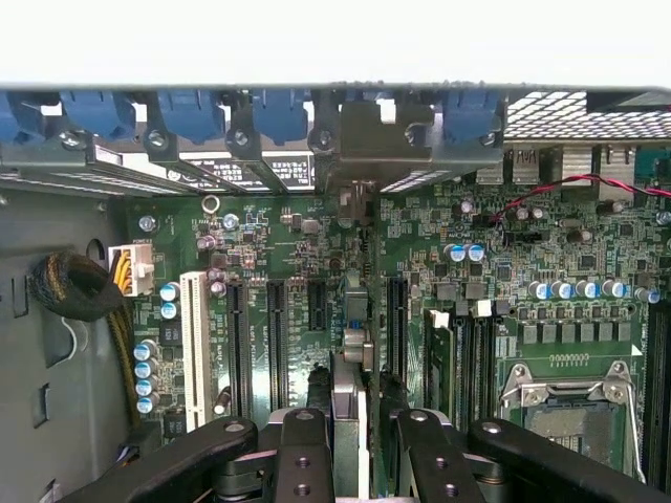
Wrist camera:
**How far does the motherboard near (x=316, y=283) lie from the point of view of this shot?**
20.6 centimeters

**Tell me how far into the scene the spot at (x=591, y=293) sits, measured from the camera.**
21.3 centimeters

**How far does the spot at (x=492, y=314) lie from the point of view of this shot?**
20.5 centimeters

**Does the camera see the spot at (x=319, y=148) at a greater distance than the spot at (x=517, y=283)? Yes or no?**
no

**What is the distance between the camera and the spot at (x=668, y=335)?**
22.2 centimeters

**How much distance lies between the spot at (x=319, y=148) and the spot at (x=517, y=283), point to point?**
15.9 centimeters

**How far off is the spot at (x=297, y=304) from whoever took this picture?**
21.4 centimeters

